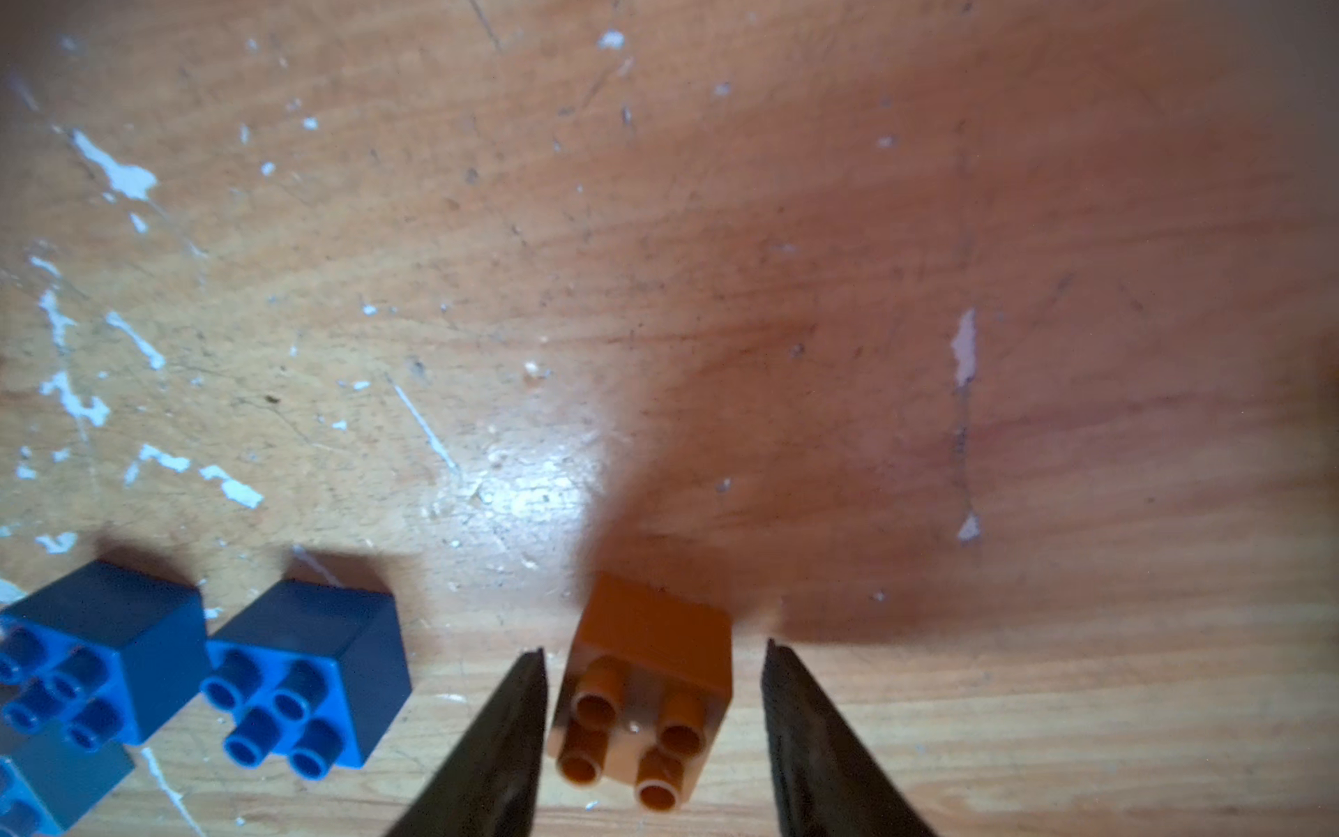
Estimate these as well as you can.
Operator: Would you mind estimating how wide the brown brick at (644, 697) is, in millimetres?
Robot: 31 millimetres or so.
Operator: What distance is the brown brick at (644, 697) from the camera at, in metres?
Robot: Roughly 0.09 metres from the viewpoint.
